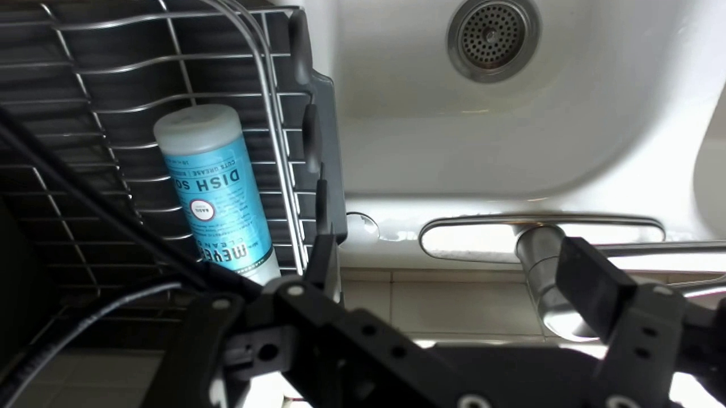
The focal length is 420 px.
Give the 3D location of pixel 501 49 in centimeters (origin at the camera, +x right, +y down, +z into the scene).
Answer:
(17.7, -20.4, 54.2)

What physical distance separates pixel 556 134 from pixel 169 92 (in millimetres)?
407

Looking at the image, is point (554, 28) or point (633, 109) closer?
point (633, 109)

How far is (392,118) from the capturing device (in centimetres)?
58.5

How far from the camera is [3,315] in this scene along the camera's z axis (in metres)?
0.407

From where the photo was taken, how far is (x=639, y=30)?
40.2 centimetres

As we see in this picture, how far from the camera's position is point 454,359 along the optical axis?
91 millimetres

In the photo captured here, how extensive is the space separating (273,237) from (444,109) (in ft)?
1.017

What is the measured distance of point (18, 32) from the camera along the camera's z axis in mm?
323

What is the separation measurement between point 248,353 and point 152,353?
1.226 feet

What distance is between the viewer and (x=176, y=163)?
0.305 meters

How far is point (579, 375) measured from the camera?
0.286 ft

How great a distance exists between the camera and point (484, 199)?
1.413ft

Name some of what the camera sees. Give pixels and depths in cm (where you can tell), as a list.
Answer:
- wire tray (332, 158)
- prongs (311, 139): 29.9 cm
- black cable (108, 206)
- bottle (221, 195): 32.2 cm

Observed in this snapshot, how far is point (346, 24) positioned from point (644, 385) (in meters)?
0.534

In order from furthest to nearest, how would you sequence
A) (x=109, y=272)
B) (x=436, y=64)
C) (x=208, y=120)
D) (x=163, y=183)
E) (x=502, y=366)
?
(x=436, y=64), (x=109, y=272), (x=163, y=183), (x=208, y=120), (x=502, y=366)

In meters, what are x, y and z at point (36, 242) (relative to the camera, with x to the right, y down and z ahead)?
(-0.351, 0.040, 0.444)

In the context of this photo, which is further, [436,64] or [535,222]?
[436,64]
